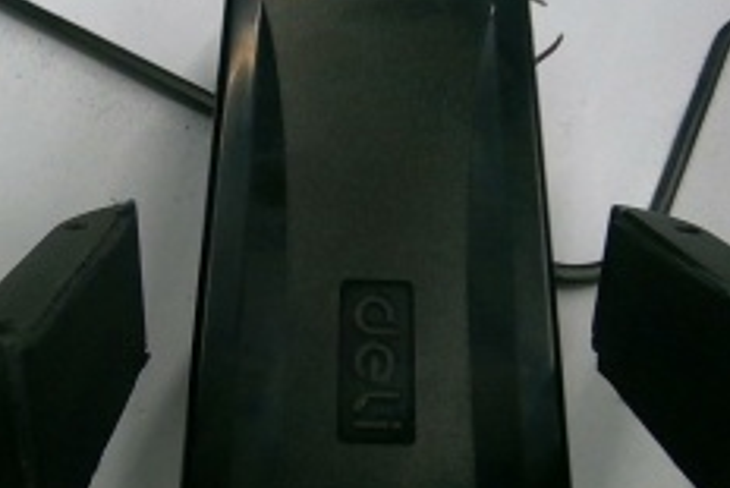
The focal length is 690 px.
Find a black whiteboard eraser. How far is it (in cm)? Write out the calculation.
Position in the image: (369, 284)
Opposite edges: (202, 277), (549, 277)
Size in pixels = 549 - 202 = 347 px
Real size ≈ 4.2 cm
Depth = focal length × real size / size in pixels = 690 × 4.2 / 347 = 8.4 cm
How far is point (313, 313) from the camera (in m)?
0.08
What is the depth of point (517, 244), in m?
0.08
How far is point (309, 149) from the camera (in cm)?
8.7
